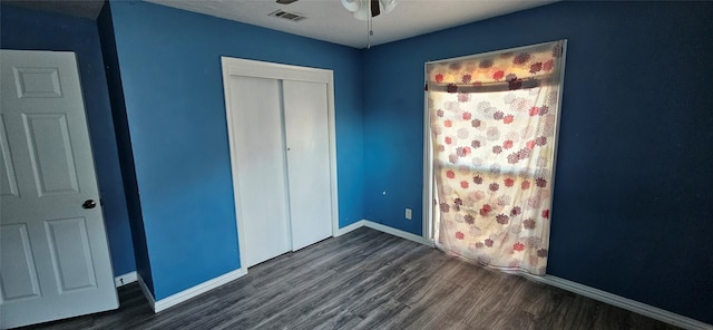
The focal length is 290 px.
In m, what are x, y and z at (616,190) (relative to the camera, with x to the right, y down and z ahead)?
(1.91, 0.18, 2.11)

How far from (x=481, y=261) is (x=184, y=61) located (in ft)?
10.4

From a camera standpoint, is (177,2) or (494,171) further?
(494,171)

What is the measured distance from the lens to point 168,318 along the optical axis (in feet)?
7.20

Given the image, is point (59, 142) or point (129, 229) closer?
point (59, 142)

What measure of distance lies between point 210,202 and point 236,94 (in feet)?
3.27

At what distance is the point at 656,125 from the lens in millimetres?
1922

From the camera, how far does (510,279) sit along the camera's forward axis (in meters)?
2.60

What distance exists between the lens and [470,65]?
2.68 metres

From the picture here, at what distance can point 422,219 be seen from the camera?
3.30 metres

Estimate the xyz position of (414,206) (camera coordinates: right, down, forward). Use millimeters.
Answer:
(683, 488, 3352)

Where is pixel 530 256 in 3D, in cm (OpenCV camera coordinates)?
(154, 81, 254)

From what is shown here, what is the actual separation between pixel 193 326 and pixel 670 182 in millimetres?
3464

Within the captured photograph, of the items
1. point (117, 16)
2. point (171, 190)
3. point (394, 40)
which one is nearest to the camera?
point (117, 16)

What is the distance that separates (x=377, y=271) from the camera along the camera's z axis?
2807 millimetres

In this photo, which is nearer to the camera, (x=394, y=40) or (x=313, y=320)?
(x=313, y=320)

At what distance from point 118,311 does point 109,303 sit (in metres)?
0.09

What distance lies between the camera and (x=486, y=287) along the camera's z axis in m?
2.50

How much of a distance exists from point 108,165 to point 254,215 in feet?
4.31

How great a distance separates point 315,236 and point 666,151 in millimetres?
3129

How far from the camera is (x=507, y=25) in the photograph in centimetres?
246

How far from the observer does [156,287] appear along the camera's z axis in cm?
225

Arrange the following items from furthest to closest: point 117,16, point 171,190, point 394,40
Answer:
point 394,40 > point 171,190 > point 117,16
